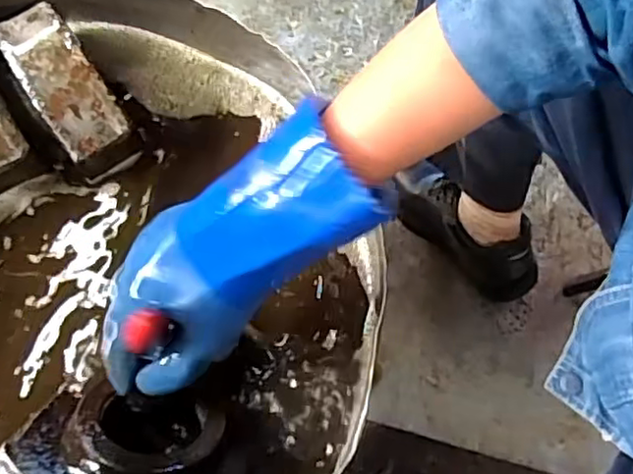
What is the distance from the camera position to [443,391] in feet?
2.791

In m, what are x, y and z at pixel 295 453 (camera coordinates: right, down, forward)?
(-0.013, 0.163, 0.523)

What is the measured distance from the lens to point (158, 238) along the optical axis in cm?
39.8

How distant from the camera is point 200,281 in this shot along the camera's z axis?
39.1cm

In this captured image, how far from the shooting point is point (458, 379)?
859 mm

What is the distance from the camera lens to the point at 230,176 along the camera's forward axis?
1.226 ft

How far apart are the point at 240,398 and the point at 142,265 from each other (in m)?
0.185

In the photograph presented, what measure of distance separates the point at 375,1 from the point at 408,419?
70.0 cm

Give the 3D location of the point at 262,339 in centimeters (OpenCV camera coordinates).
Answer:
(-4.1, 8.0, 54.1)

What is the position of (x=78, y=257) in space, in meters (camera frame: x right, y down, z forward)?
(-0.204, 0.013, 0.573)

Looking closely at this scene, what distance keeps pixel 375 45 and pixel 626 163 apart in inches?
25.50

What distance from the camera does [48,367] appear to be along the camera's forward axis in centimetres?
54.3

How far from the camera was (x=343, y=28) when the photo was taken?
1.056m

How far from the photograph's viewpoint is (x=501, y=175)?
2.258 ft

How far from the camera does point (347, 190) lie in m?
0.339
